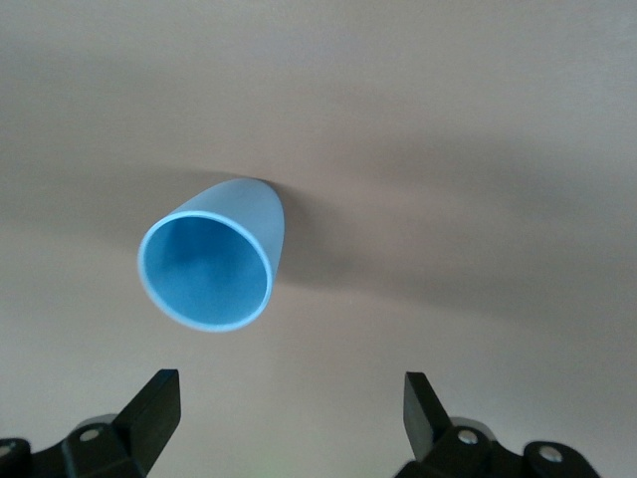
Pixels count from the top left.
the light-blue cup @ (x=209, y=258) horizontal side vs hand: Left.
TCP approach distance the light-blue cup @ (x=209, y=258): 12.5 centimeters.
